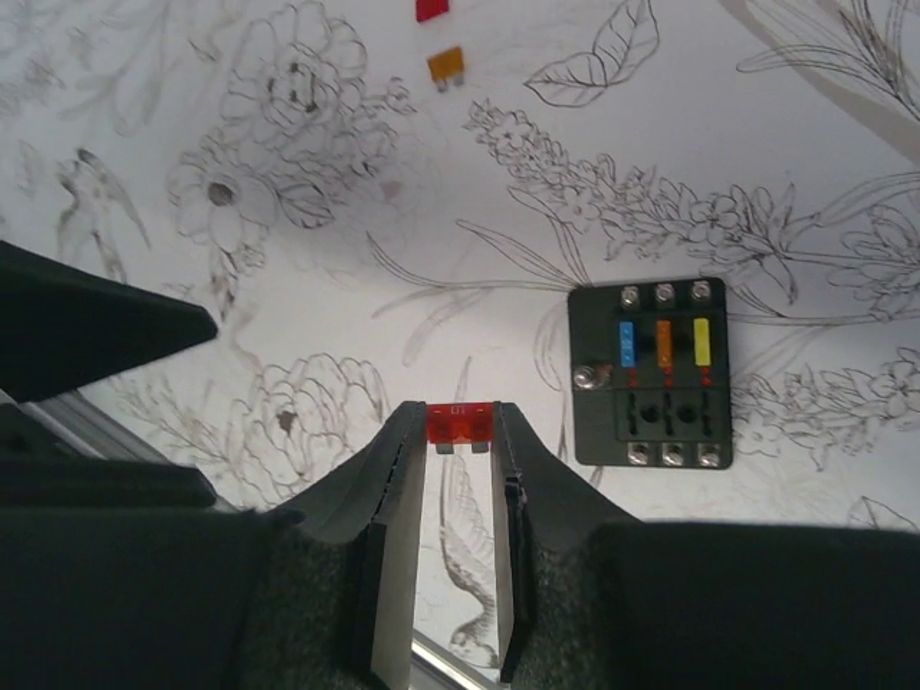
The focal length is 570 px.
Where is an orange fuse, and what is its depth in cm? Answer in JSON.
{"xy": [447, 65], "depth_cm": 30.0}
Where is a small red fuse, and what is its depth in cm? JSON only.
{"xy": [460, 423], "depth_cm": 14.7}
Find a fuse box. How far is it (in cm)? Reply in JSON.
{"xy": [650, 374], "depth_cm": 24.5}
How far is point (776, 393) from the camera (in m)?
0.244
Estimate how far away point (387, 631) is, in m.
0.073
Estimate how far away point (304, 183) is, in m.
0.341
